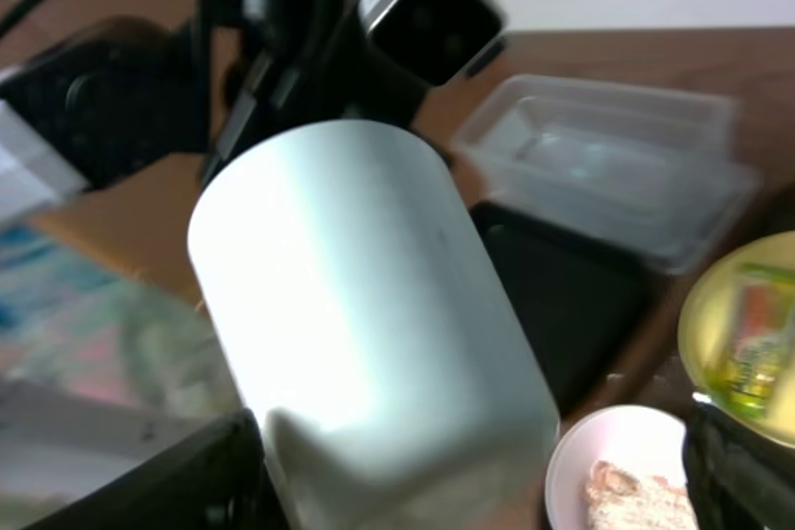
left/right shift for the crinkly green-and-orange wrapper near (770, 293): 25.1cm right
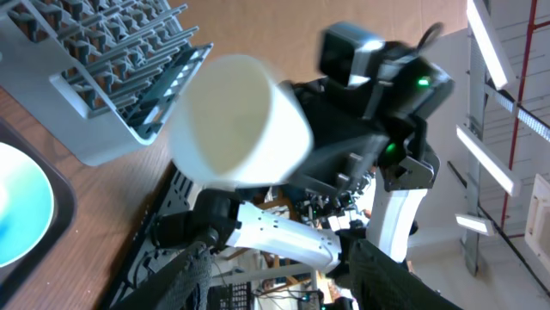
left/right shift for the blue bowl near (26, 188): 26.8cm left
